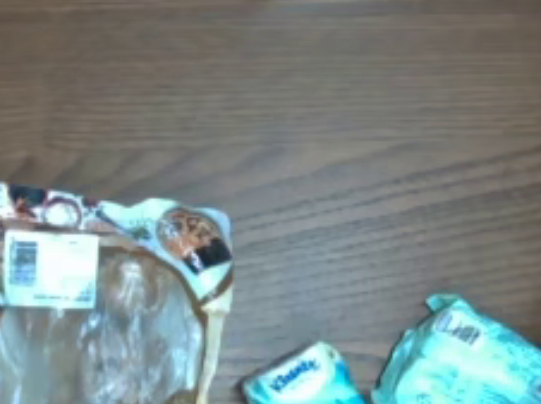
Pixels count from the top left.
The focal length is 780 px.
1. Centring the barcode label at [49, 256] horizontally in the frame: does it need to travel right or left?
Right.
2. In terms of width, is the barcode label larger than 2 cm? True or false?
True.
